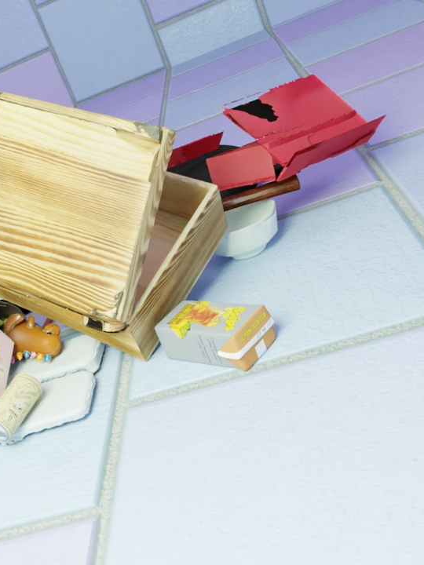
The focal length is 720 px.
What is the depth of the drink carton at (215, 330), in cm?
84.8
